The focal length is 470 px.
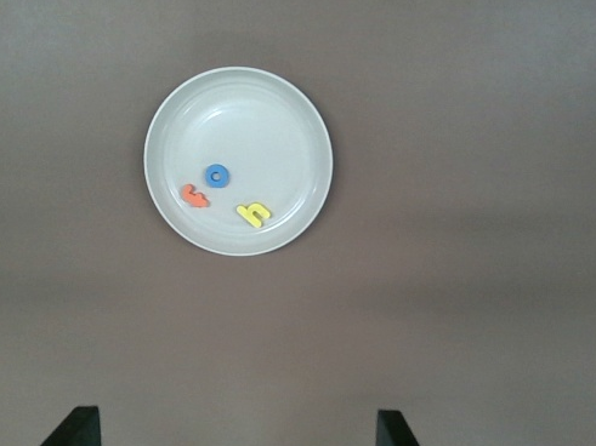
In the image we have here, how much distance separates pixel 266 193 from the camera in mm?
522

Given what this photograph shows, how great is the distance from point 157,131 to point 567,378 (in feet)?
1.896

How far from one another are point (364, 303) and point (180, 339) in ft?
0.757

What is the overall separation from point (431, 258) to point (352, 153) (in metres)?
0.155

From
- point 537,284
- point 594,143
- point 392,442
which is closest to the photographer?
point 392,442

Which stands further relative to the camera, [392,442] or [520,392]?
[520,392]

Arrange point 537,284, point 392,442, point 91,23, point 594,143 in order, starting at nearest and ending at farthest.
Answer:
point 392,442
point 91,23
point 594,143
point 537,284

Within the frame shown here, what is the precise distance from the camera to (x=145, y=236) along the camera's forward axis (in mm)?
535

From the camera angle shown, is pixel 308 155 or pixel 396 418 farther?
pixel 308 155

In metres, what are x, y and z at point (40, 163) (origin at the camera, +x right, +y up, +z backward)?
(-0.286, 0.067, -0.509)

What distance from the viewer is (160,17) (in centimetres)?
47.9

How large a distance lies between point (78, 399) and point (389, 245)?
17.50 inches

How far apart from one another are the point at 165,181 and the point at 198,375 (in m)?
0.251

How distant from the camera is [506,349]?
1.917 ft

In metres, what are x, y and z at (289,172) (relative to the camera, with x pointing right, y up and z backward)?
(-0.010, 0.054, -0.517)

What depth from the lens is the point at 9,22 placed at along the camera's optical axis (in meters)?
0.474

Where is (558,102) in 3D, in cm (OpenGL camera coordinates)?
(27.5, 12.7, -51.5)

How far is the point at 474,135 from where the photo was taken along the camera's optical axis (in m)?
0.520

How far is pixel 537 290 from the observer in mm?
566

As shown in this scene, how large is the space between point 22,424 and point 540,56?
0.767 m

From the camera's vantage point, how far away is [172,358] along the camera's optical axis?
0.575 m

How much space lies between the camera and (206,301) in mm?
557

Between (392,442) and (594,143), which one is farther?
(594,143)
